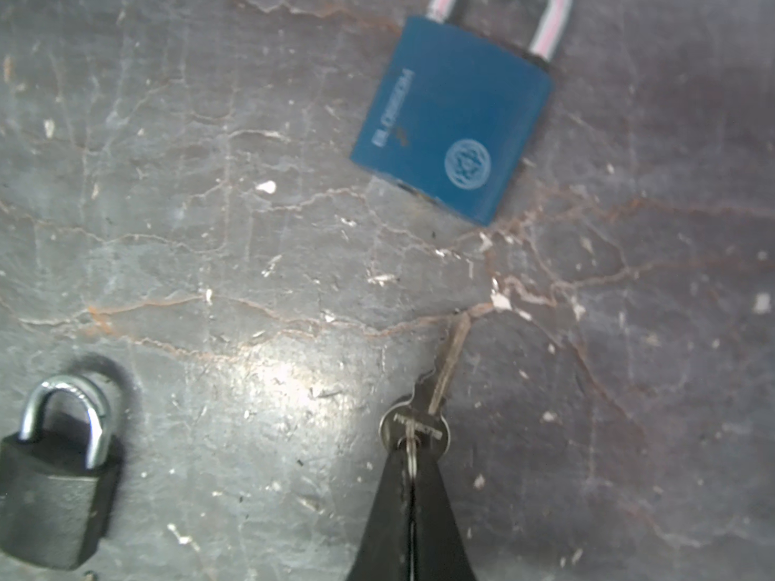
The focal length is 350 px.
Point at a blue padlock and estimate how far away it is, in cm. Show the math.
Pixel: (461, 97)
Edge pixels: (399, 42), (543, 107)
Size in pixels = √((543 − 399)² + (107 − 42)²) = 158 px
Physical size ≈ 3.6 cm
Distance from the camera = focal length × physical size / size in pixels = 350 × 3.6 / 158 = 8.0 cm
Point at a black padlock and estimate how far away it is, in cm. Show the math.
Pixel: (54, 476)
Edge pixels: (34, 564), (80, 376)
Size in pixels = √((80 − 34)² + (564 − 376)²) = 194 px
Physical size ≈ 5.3 cm
Distance from the camera = focal length × physical size / size in pixels = 350 × 5.3 / 194 = 9.6 cm
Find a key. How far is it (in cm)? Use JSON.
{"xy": [412, 417], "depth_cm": 9.7}
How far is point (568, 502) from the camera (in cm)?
9.6
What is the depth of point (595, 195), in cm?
9.2
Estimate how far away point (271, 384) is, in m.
0.10
